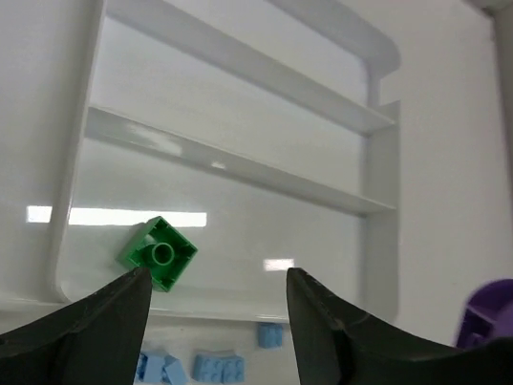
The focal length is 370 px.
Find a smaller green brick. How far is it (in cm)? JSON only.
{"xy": [158, 247], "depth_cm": 21.7}
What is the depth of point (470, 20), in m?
0.524
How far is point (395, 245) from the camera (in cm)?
32.1
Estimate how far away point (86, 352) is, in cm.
8.4
